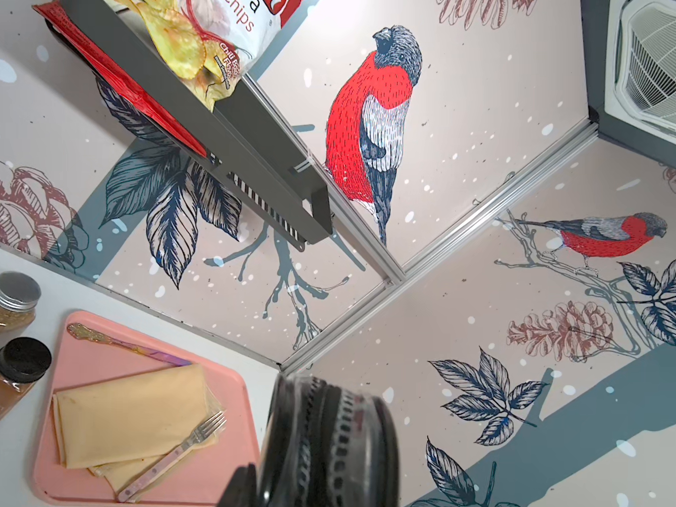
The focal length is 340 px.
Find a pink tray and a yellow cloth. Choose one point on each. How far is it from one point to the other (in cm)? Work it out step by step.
Pink tray: at (88, 362), depth ≈ 50.1 cm
Yellow cloth: at (125, 418), depth ≈ 48.6 cm
Difference across the image ≈ 9.6 cm
Depth difference = 50.1 - 48.6 = 1.5 cm
Straight-line distance = √(difference across the image² + depth difference²) = √(9.6² + 1.5²) = 9.7 cm
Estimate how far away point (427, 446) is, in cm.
72.5
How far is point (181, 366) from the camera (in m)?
0.648
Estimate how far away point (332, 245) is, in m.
0.793
